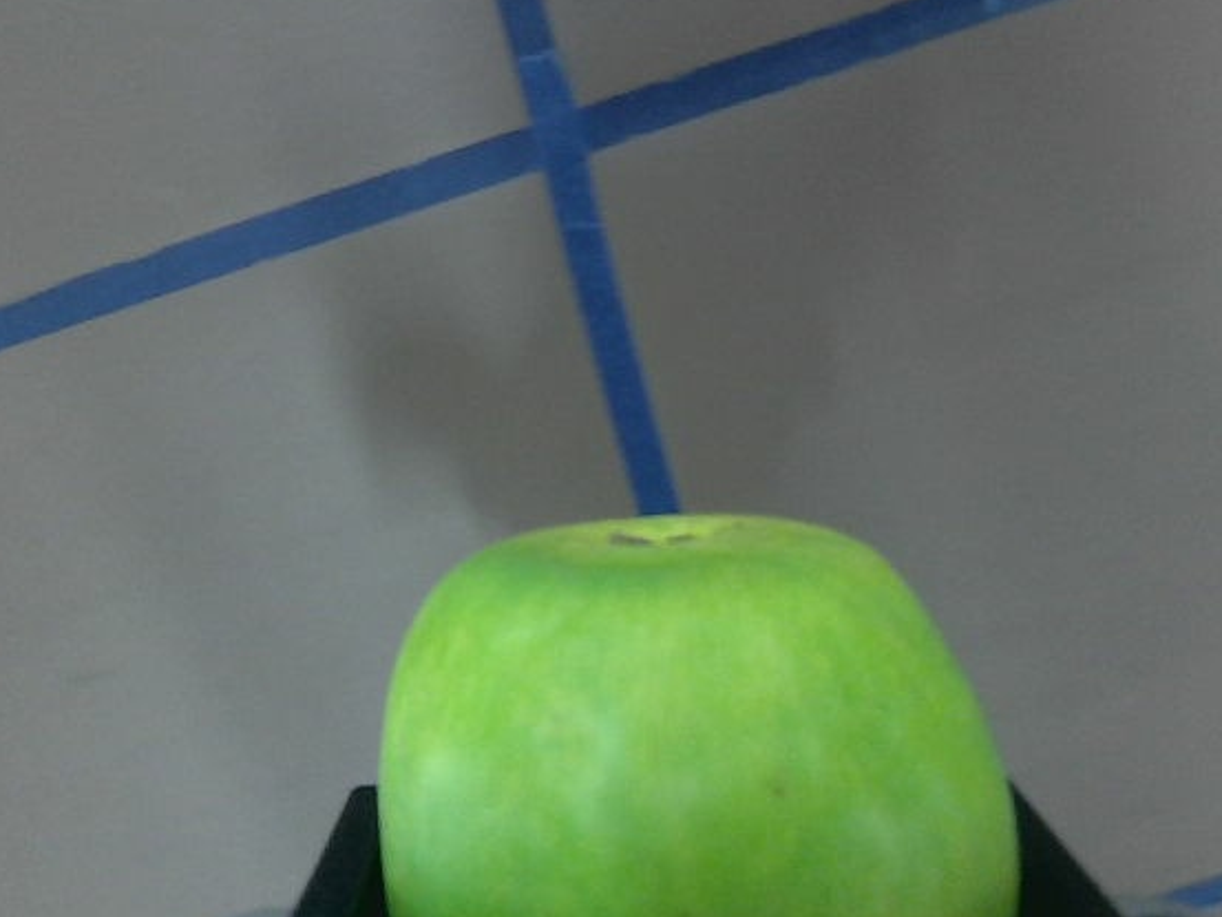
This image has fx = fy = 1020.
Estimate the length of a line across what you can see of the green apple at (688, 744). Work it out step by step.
Physical size ~ 9.5 cm
Edge pixels: (383, 744), (993, 744)
Size in the image = 993 - 383 = 610 px
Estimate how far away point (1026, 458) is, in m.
0.241
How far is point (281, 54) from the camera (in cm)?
21.7
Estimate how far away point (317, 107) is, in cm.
21.9
